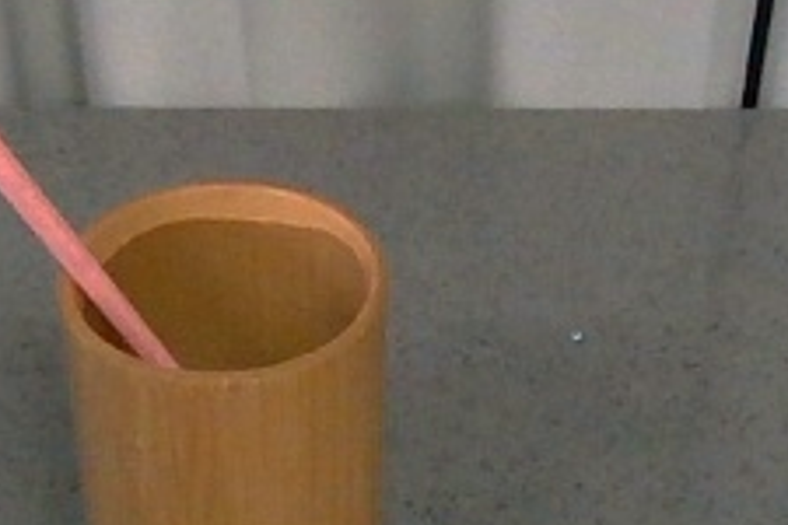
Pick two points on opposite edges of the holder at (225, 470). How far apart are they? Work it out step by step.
Physical size ≈ 7.5 cm
Opposite edges: (78, 460), (379, 460)
Size in pixels = 379 − 78 = 301 px
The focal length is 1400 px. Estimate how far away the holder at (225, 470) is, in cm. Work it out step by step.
Distance = focal length × physical size / size in pixels = 1400 × 7.5 / 301 = 34.9 cm
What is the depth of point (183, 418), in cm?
31.7
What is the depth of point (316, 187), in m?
0.604
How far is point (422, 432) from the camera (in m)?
0.477
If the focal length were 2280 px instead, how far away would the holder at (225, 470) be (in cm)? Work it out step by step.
Distance = focal length × physical size / size in pixels = 2280 × 7.5 / 301 = 56.8 cm
